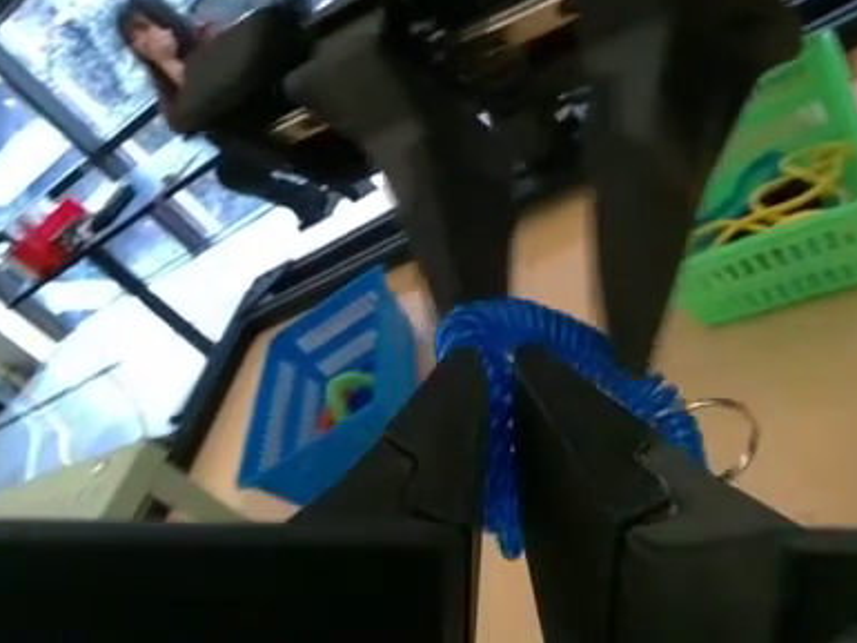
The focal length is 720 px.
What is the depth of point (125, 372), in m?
3.533
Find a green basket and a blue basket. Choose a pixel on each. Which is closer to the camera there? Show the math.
Green basket: at (822, 254), depth ≈ 31.2 cm
Blue basket: at (352, 334), depth ≈ 54.9 cm
Depths: 31.2 < 54.9
Closer: green basket
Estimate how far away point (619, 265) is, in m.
0.123
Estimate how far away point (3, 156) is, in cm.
367.3
